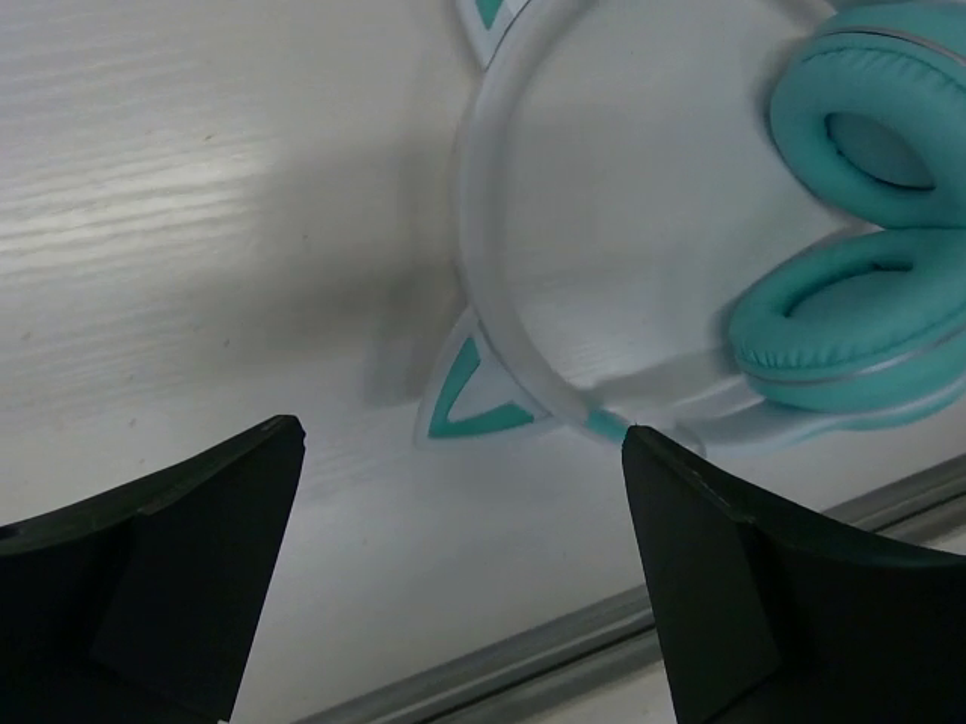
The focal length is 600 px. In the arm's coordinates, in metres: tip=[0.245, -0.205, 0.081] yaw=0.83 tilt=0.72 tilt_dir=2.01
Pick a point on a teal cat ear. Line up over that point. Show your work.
Teal cat ear: pixel (474, 400)
Spot straight below the gripper: (404, 370)
Error right in the picture ≈ 0.019 m
Error up in the picture ≈ -0.006 m
Picture right, in the arm's axes = (cos(yaw), sin(yaw)) = (cos(0.83), sin(0.83)) = (0.675, 0.738)
Picture up, in the arm's axes = (-sin(yaw), cos(yaw)) = (-0.738, 0.675)
Move = error right × picture right + error up × picture up = 0.019 × (0.675, 0.738) + (-0.006) × (-0.738, 0.675) = (0.017, 0.010) m
New position = tip + move = (0.245, -0.205) + (0.017, 0.010) = (0.262, -0.195) m
Distance to move = √(0.017² + 0.010²) = 0.01972 m
Lined up already (within 0.02 m)? 0.01972 < 0.02, so yes
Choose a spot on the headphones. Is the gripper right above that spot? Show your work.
Headphones: pixel (847, 340)
Spot straight below the gripper: (404, 370)
Error right in the picture ≈ 0.137 m
Error up in the picture ≈ 0.015 m
Picture right, in the arm's axes = (cos(yaw), sin(yaw)) = (cos(0.83), sin(0.83)) = (0.675, 0.738)
Picture up, in the arm's axes = (-sin(yaw), cos(yaw)) = (-0.738, 0.675)
Move = error right × picture right + error up × picture up = 0.137 × (0.675, 0.738) + 0.015 × (-0.738, 0.675) = (0.081, 0.111) m
New position = tip + move = (0.245, -0.205) + (0.081, 0.111) = (0.326, -0.094) m
Distance to move = √(0.081² + 0.111²) = 0.137 m
Lined up (within 0.02 m)? 0.137 ≥ 0.02, so no
